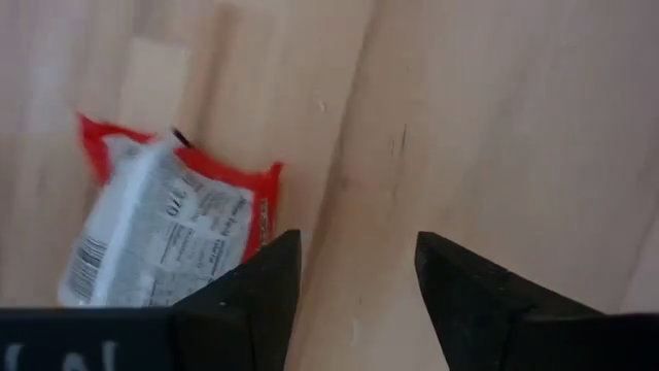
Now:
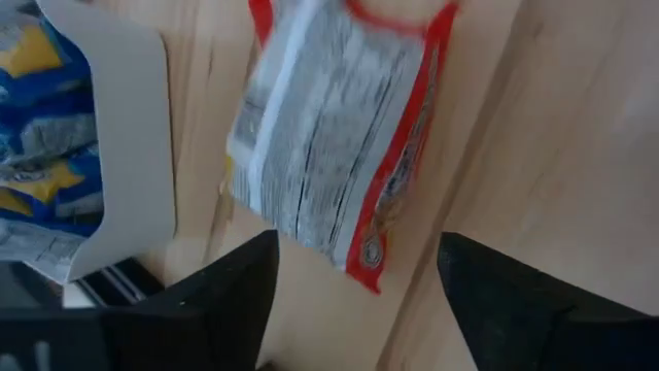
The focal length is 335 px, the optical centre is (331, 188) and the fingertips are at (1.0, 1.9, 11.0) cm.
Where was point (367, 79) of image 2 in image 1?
[201, 241]
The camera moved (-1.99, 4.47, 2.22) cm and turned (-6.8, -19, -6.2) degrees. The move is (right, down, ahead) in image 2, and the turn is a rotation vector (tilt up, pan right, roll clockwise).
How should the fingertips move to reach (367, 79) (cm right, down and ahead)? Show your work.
In image 1: (201, 241)
Lens distortion: small
Without the rotation = (201, 241) rotated by (6.8, 19, 6.2) degrees = (316, 191)
Disparity in y = 191 - 79 = 112 px
Pixels from centre = 191 - 188 = 3 px
Depth = (focal length * move down - pixels from centre * move ahead) / disparity = (335 * 4.47 - 3 * 2.22) / 112 = (1497.45 - 6.66) / 112 = 1490.79 / 112 = 13.3 cm
Right of the camera = (x - centre x) * depth / focal length = (367 - 331) * 13.3 / 335 = 1.4 cm
Down from the camera = (y - centre y) * depth / focal length = (79 - 188) * 13.3 / 335 = -4.3 cm
Offset = (right, down, depth) - fingertips = (1.4, -4.3, 13.3) - (1.0, 1.9, 11.0) = (0.4, -6.2, 2.3) cm
Would closing now pinch that exact spot? no
